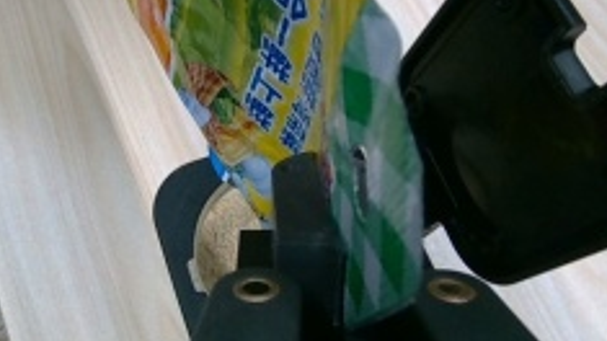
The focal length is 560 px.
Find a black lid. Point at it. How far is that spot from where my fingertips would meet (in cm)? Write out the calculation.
Where the fingertips would meet: at (317, 197), depth ~ 11.2 cm
Black lid: at (546, 158), depth ~ 13.3 cm
Forward = object depth - fingertip depth = 13.3 - 11.2 = 2.1 cm
Right of the fingertips ~ 5.6 cm
Down from the fingertips ~ -0.8 cm
Straight-line distance = sqrt(forward**2 + right**2 + down**2) = sqrt(2.1**2 + 5.6**2 + (-0.8)**2) = 6.0 cm
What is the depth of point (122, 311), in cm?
25.1
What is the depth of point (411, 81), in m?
0.179
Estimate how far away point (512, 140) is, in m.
0.142
